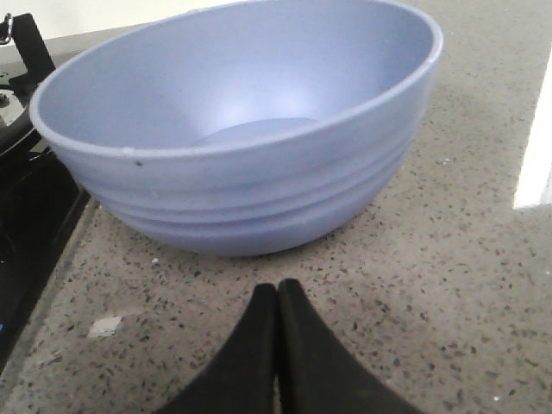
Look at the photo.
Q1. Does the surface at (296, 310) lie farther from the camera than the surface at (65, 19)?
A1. no

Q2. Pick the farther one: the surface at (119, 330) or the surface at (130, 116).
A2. the surface at (130, 116)

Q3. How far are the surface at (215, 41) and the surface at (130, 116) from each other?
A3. 2.5 inches

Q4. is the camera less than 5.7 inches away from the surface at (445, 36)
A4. no

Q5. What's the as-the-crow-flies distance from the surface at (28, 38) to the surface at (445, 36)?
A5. 12.7 inches

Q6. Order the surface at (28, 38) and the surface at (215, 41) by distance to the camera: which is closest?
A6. the surface at (215, 41)

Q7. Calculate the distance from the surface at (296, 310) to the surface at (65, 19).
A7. 21.5 inches

